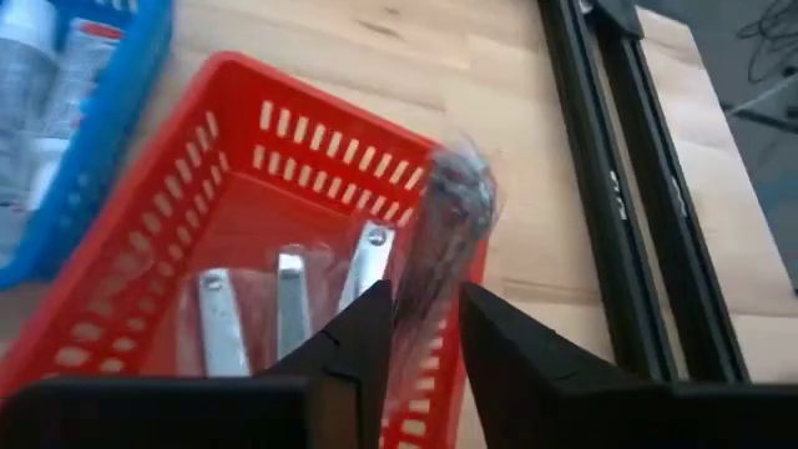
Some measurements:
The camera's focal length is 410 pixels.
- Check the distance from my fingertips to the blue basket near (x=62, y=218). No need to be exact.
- approx 4 in
